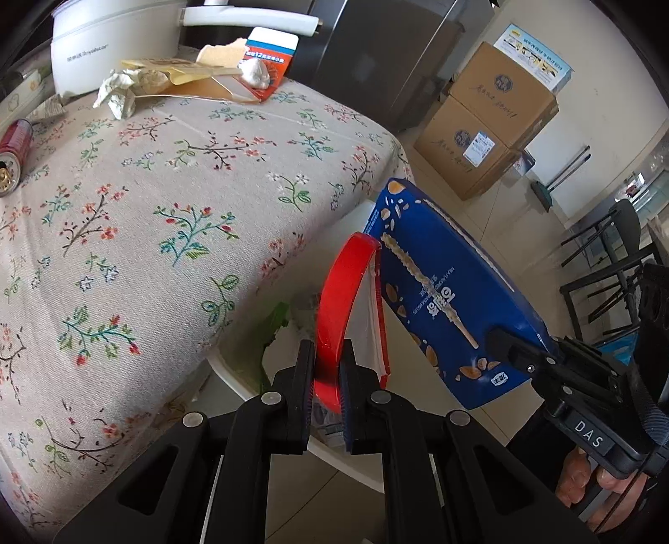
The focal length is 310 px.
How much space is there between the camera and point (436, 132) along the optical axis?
0.85 m

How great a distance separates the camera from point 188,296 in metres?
0.12

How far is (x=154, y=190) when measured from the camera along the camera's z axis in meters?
0.14

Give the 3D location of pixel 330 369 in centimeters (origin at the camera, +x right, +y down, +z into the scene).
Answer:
(0.1, 3.2, 9.3)

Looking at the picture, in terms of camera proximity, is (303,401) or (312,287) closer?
(303,401)

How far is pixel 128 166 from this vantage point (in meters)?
0.14

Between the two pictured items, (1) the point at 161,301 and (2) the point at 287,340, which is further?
(2) the point at 287,340

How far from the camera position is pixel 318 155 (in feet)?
0.65

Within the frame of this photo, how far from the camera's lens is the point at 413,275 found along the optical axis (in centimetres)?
19.1

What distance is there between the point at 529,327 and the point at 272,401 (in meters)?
0.15

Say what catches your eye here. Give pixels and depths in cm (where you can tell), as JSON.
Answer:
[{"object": "bin", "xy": [234, 378], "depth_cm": 15.1}, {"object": "box", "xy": [439, 292], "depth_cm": 17.7}, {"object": "white pot", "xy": [112, 38]}, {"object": "floral tablecloth", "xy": [166, 217], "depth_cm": 13.0}, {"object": "red can", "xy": [14, 155]}]

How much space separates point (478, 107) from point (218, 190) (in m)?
0.99

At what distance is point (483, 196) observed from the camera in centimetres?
104.7

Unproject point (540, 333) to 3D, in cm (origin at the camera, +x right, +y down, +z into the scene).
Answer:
(13.5, 3.2, 12.0)

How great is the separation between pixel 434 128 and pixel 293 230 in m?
1.02

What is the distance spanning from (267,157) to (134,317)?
5.75 inches

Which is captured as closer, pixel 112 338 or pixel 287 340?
pixel 112 338

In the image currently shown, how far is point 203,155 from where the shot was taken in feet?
0.53
